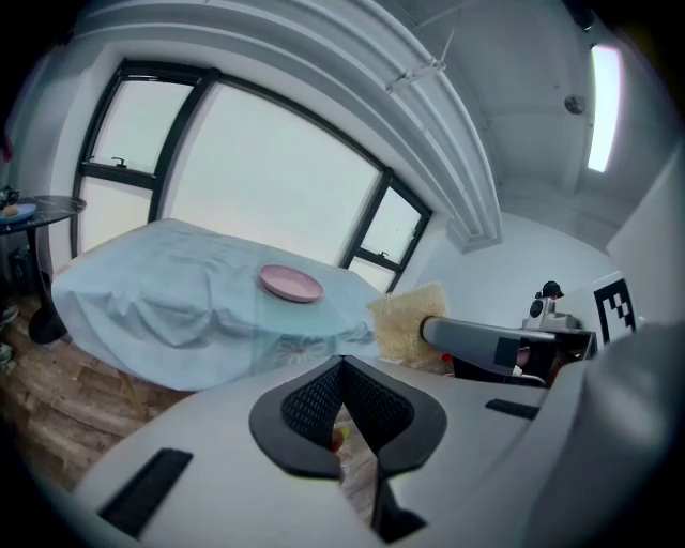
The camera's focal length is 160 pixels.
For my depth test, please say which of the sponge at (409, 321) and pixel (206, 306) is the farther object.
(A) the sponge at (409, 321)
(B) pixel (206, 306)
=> (B) pixel (206, 306)
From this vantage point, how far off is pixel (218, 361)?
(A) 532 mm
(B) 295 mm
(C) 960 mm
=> (B) 295 mm
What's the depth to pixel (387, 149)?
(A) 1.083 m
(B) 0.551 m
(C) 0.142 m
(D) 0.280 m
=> (A) 1.083 m
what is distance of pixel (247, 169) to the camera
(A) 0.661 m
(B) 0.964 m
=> (B) 0.964 m
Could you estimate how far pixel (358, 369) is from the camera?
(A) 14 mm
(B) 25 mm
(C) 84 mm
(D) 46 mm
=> (C) 84 mm
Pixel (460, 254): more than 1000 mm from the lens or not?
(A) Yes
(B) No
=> (A) Yes
